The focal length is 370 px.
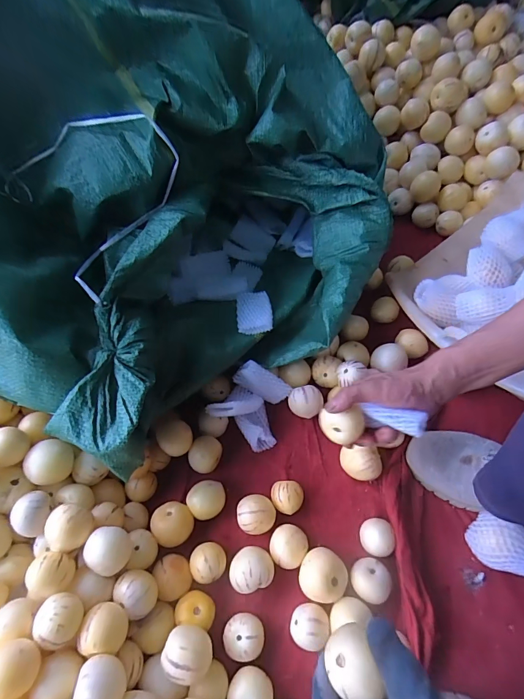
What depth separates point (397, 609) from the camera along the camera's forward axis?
17.86 inches

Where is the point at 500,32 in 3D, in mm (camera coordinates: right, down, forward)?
(516, -686, 808)

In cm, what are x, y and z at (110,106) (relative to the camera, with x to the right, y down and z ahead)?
(-22.6, -36.2, 55.6)

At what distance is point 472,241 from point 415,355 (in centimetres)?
26.6

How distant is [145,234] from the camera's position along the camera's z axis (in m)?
0.485

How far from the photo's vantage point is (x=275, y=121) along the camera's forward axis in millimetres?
513

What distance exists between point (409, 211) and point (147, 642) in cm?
88.4

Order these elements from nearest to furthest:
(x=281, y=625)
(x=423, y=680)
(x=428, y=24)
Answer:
(x=423, y=680)
(x=281, y=625)
(x=428, y=24)

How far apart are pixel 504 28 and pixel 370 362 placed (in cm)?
82.4

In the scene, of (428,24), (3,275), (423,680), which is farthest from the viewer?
(428,24)

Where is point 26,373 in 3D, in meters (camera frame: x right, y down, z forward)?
(-0.253, 0.026, 0.401)

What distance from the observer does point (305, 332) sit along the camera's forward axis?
602 mm

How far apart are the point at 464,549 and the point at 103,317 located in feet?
1.782

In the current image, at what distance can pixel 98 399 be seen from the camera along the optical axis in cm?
41.9

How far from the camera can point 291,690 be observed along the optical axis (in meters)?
0.417

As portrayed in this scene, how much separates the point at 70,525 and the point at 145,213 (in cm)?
40.6

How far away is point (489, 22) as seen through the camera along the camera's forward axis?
79.9cm

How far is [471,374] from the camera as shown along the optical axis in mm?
410

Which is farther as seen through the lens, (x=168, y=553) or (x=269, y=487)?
(x=269, y=487)

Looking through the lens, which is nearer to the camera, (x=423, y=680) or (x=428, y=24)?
(x=423, y=680)

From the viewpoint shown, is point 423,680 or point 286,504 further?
point 286,504

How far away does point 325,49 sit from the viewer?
573mm

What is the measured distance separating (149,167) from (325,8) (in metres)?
0.727
